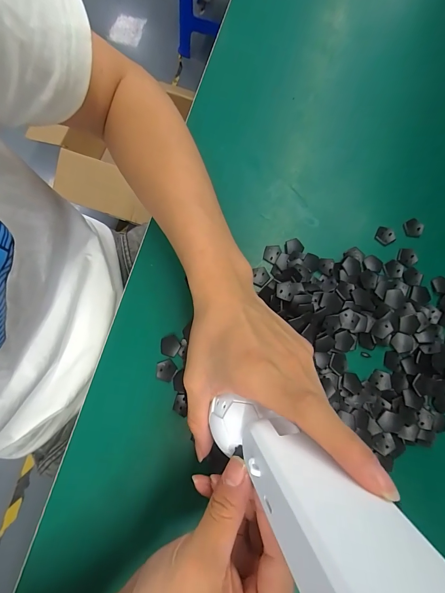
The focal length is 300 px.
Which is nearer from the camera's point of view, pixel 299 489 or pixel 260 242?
pixel 299 489

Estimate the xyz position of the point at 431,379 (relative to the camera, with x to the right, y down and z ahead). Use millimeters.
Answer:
(187, 75, 265)

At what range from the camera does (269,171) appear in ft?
1.052

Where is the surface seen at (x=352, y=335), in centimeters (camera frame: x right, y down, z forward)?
(12.1, 3.6, 27.4)

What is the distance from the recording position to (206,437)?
20.9 centimetres

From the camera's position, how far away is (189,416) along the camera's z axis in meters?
0.210

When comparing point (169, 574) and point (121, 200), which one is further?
point (121, 200)

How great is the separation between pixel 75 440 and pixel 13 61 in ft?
0.965

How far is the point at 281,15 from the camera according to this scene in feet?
1.130

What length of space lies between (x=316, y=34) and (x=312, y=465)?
443 millimetres

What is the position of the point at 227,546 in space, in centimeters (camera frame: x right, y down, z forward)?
(0.3, 13.9, 16.4)

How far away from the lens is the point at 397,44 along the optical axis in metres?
0.350

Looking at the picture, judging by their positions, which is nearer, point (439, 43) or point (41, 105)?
point (41, 105)

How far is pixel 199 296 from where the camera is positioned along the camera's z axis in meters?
0.223

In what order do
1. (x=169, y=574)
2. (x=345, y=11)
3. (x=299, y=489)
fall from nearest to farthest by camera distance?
(x=299, y=489) < (x=169, y=574) < (x=345, y=11)

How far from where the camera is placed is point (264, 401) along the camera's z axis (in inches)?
6.26

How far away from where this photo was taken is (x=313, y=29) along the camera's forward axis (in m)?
0.346

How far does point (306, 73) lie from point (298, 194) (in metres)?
0.152

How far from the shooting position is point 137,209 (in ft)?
3.264

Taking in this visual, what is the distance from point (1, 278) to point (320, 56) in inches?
15.80

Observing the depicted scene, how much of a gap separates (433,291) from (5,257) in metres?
0.377

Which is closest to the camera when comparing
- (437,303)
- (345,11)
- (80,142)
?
(437,303)

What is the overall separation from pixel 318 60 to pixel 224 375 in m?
0.372
